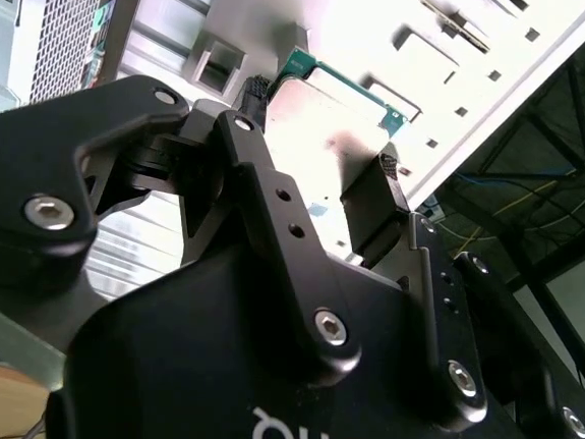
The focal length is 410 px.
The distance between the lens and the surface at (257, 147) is 0.11 m.
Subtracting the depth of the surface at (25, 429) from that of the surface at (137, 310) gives -1.03 m.
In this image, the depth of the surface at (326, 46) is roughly 0.34 m.
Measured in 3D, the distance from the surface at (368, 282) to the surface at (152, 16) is 0.31 m.
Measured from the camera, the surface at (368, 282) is 0.10 m away.
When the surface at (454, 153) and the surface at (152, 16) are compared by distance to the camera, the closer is the surface at (152, 16).
